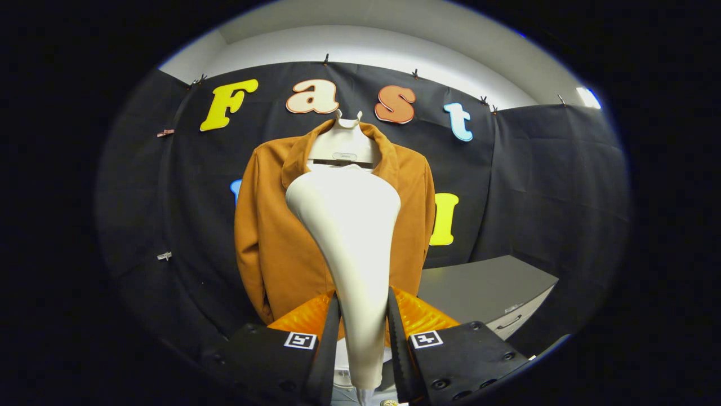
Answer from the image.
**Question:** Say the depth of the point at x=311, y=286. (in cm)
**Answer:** The point at x=311, y=286 sits about 32 cm away.

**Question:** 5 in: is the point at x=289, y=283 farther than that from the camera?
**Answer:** yes

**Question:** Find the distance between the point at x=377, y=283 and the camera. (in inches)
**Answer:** Roughly 5 in from the viewpoint.

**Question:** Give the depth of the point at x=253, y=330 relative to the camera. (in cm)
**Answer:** I'd say 6 cm.

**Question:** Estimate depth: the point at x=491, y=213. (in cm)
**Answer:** Somewhere near 102 cm.

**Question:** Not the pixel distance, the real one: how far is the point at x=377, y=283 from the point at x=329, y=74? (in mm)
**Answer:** That's roughly 960 mm.

